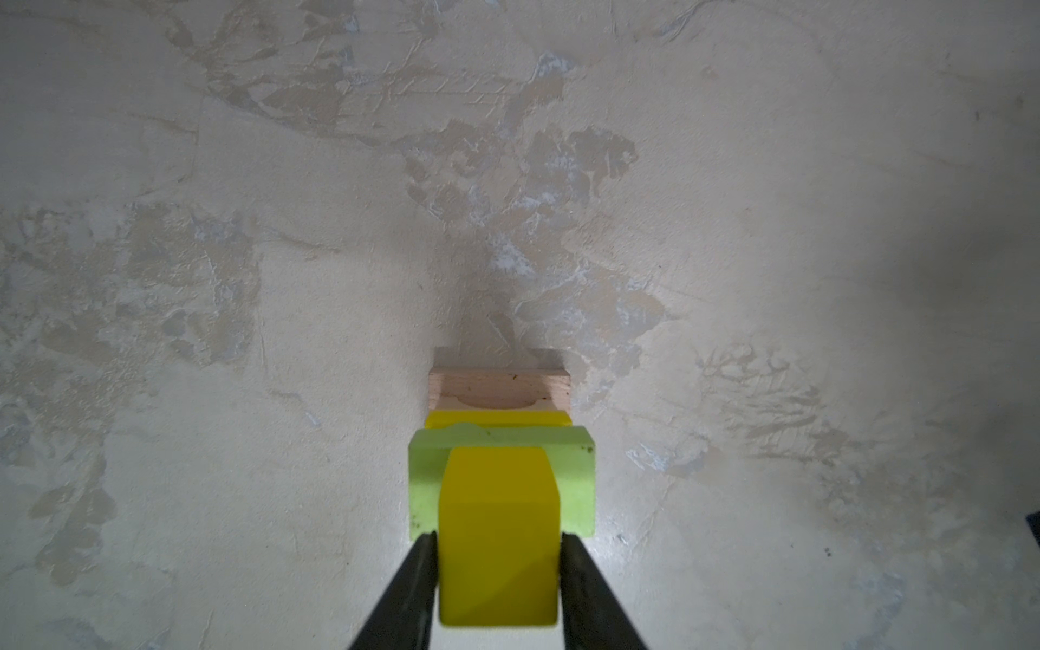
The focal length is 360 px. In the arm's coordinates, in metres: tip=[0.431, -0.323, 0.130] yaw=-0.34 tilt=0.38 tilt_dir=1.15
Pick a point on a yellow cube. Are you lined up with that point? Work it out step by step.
Yellow cube: at (500, 495)
Spot straight below the gripper: (496, 524)
Error right in the image ≈ 0.001 m
Error up in the image ≈ 0.010 m
Image right, in the arm's axes = (cos(yaw), sin(yaw)) = (cos(-0.34), sin(-0.34)) = (0.943, -0.333)
Image up, in the arm's axes = (-sin(yaw), cos(yaw)) = (0.333, 0.943)
Move = error right × image right + error up × image up = 0.001 × (0.943, -0.333) + 0.010 × (0.333, 0.943) = (0.004, 0.009) m
Goal = tip + move = (0.431, -0.323) + (0.004, 0.009) = (0.435, -0.314) m
Length of the move = √(0.004² + 0.009²) = 0.010 m
Lined up (within 0.02 m)? 0.010 < 0.02, so yes
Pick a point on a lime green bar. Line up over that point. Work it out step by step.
Lime green bar: at (569, 445)
Spot straight below the gripper: (496, 524)
Error right in the image ≈ 0.023 m
Error up in the image ≈ 0.009 m
Image right, in the arm's axes = (cos(yaw), sin(yaw)) = (cos(-0.34), sin(-0.34)) = (0.943, -0.333)
Image up, in the arm's axes = (-sin(yaw), cos(yaw)) = (0.333, 0.943)
Move = error right × image right + error up × image up = 0.023 × (0.943, -0.333) + 0.009 × (0.333, 0.943) = (0.025, 0.001) m
Goal = tip + move = (0.431, -0.323) + (0.025, 0.001) = (0.456, -0.322) m
Length of the move = √(0.025² + 0.001²) = 0.025 m
Lined up before the move (within 0.02 m)? 0.025 ≥ 0.02, so no
